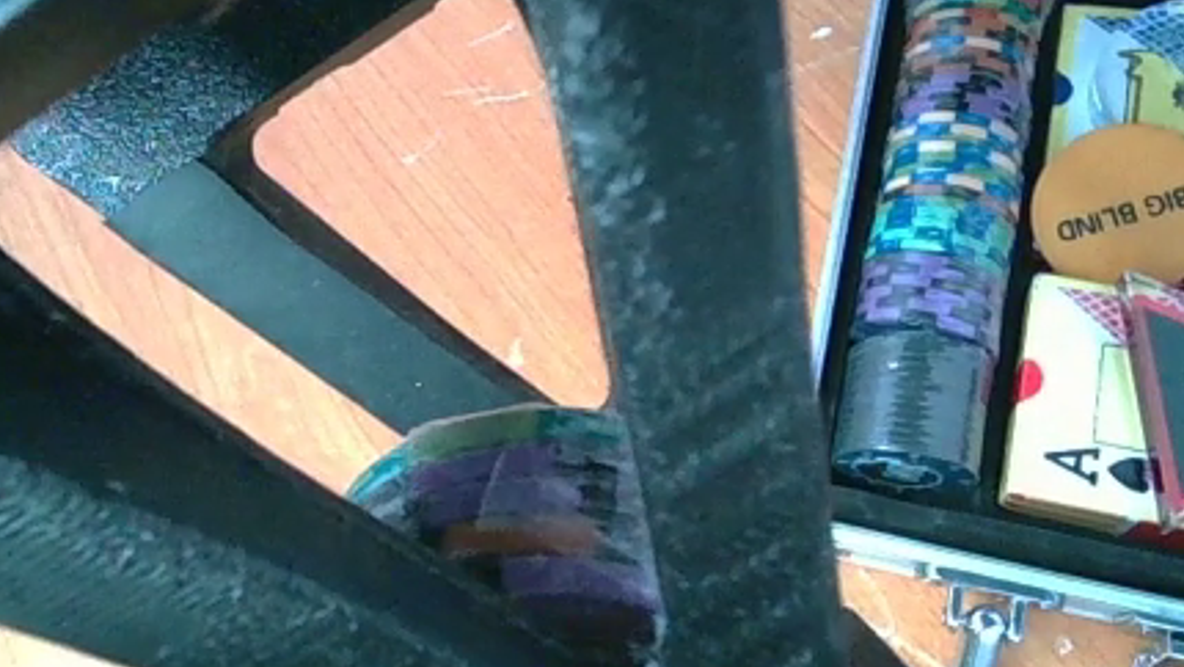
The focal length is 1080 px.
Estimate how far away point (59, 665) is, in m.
0.345
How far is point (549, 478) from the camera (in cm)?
7.9
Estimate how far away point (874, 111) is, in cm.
33.6
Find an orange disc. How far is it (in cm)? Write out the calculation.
Pixel: (1130, 199)
Edge pixels: (1127, 125), (1127, 271)
Span in pixels = 271 − 125 = 146 px
Actual span ≈ 4.1 cm
Distance from the camera = focal length × actual span / span in pixels = 1080 × 4.1 / 146 = 30.3 cm
